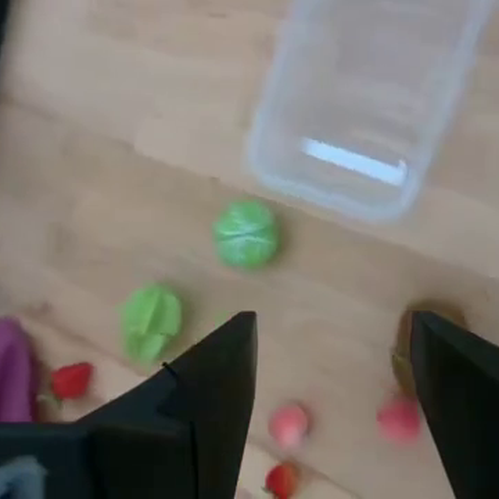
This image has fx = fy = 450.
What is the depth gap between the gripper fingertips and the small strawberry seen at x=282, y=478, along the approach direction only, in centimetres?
16.6 cm

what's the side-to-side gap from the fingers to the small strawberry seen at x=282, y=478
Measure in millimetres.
Left by 17 mm

